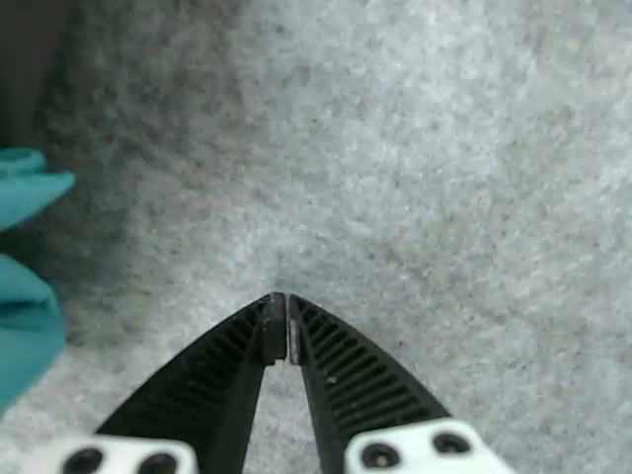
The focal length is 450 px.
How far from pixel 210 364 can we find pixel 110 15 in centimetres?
8.3

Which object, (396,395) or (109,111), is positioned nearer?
(396,395)

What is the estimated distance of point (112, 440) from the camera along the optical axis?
0.074 meters

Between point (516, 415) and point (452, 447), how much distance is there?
83mm

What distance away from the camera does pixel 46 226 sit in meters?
0.115

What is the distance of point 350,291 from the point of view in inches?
5.01

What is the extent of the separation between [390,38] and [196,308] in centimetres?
8.7

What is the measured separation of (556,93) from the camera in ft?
0.387

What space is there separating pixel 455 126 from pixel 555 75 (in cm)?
2.9

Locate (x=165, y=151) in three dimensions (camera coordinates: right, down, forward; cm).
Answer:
(-3.5, -2.0, 11.3)

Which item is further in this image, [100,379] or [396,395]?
[100,379]

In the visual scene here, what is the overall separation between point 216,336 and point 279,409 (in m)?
0.043

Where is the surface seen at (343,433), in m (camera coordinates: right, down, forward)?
(0.007, 0.036, 0.081)

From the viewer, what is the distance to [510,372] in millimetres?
140

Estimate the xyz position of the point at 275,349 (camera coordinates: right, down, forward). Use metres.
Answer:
(-0.008, 0.030, 0.115)

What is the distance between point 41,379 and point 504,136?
5.63 inches

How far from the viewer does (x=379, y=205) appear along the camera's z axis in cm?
12.1

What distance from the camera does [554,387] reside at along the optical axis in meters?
0.143

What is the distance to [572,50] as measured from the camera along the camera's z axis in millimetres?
116

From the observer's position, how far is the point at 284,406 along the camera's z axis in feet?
0.444
